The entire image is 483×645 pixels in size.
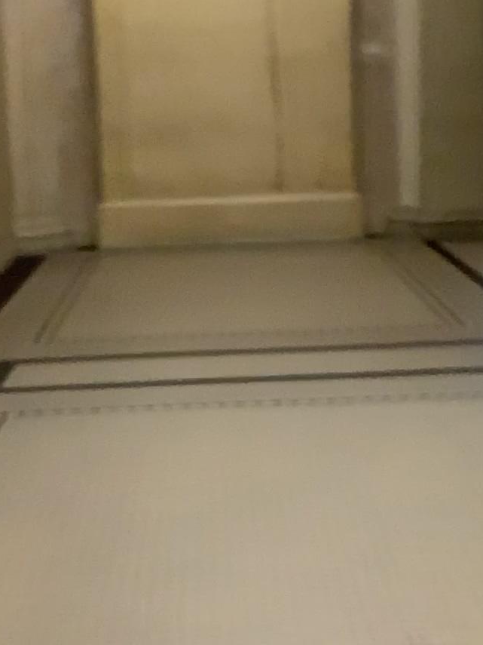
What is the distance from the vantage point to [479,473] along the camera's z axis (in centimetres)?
433

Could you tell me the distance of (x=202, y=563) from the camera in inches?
143

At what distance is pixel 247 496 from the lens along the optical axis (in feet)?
13.7

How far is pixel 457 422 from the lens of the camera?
195 inches

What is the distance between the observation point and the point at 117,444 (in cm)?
477
